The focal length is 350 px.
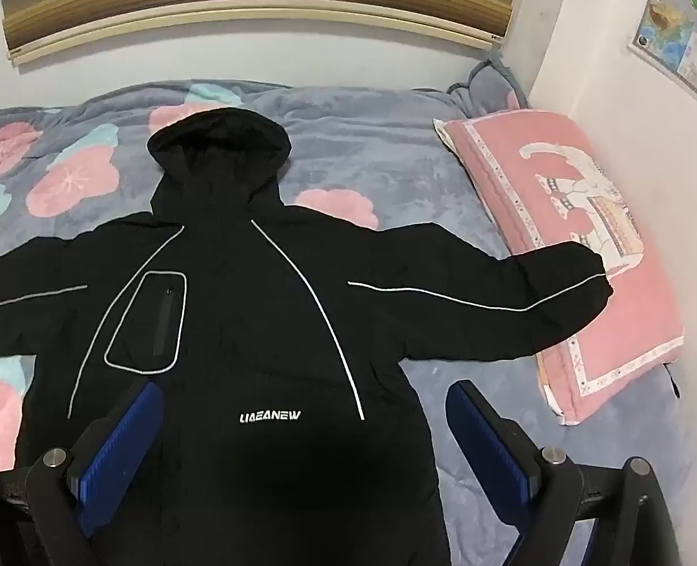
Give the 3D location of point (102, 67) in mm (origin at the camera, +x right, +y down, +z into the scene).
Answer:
(-639, -591, 637)

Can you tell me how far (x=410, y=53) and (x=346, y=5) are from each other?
23.7cm

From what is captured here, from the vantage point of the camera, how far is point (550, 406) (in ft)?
1.510

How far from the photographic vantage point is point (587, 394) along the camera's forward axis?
44.8 centimetres

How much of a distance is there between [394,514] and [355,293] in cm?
30.3

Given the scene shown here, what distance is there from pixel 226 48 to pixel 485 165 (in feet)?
2.265

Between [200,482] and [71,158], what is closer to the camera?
[200,482]

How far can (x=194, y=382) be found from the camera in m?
0.392

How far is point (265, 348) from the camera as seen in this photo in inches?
17.30

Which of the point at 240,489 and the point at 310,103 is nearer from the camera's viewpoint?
the point at 240,489

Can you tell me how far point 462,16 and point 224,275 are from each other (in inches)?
34.50

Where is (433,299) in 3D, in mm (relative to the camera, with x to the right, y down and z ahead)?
(128, 24, 516)

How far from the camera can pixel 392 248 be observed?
558mm

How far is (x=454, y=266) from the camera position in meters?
0.552

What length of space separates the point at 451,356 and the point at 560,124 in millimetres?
653

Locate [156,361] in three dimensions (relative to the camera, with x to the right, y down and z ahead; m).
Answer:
(-0.245, 0.103, 0.397)

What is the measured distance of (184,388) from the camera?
384mm

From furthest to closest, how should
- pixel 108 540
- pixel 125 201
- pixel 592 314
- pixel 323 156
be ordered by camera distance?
1. pixel 323 156
2. pixel 125 201
3. pixel 592 314
4. pixel 108 540

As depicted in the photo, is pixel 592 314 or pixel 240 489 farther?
pixel 592 314

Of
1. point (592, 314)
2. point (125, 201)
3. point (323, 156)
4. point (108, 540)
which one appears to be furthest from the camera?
point (323, 156)

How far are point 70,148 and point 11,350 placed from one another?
21.08 inches

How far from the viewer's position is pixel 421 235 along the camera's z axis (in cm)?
57.0

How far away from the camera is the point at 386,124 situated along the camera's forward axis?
799mm
